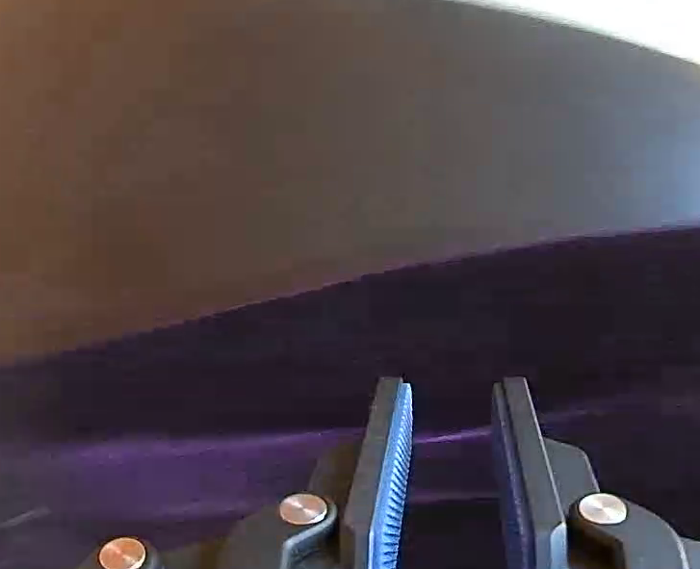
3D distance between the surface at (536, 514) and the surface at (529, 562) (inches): 0.3
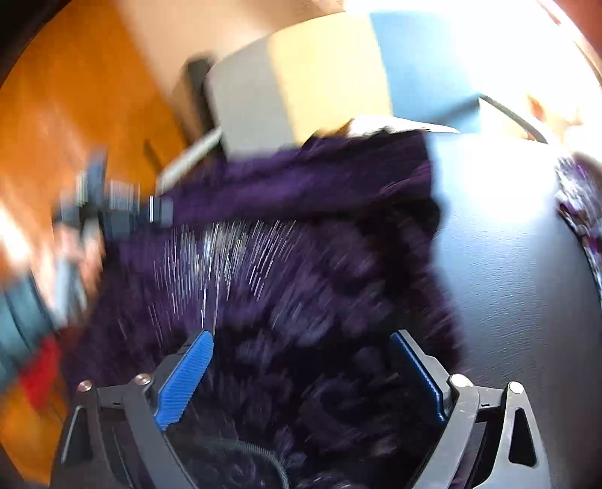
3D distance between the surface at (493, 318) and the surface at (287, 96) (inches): 38.1
